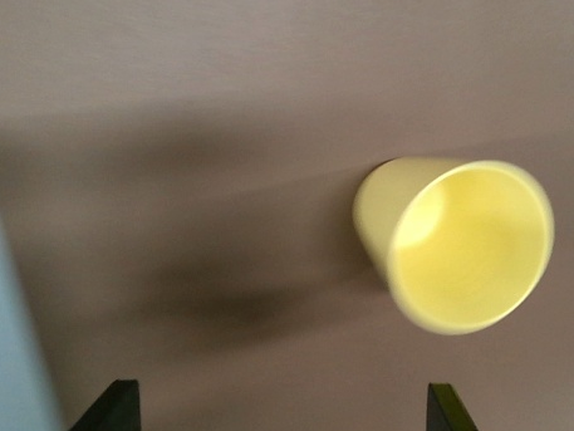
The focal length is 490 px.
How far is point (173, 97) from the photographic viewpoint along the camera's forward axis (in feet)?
0.806

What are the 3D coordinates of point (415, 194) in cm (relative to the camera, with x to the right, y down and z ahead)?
(5.5, -0.9, 20.7)

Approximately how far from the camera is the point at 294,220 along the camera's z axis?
0.896 feet

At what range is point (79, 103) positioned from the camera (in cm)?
23.9

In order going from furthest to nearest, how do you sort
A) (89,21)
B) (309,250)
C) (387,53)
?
1. (309,250)
2. (387,53)
3. (89,21)

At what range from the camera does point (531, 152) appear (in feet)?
0.943

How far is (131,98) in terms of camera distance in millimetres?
242

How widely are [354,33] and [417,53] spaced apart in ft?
0.122

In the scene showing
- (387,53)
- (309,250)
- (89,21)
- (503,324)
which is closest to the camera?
(89,21)

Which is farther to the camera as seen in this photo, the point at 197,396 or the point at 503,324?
the point at 503,324

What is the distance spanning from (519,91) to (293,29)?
0.138 meters

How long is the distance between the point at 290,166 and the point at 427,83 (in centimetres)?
8.9

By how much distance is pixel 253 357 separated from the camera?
0.957 feet

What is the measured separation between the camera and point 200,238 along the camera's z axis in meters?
0.267

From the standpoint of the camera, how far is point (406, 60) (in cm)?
26.0

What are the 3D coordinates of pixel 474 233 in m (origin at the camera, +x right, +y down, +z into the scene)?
(0.104, 0.010, 0.266)

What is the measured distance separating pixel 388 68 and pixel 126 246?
0.555 ft

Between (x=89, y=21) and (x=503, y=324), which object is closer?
(x=89, y=21)

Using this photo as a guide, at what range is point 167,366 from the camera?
11.17 inches

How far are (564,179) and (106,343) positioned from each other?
291 mm

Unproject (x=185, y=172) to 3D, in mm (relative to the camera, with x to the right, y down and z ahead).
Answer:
(-53, -22, 256)

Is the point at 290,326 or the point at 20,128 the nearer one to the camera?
the point at 20,128

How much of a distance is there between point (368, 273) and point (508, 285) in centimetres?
8.2
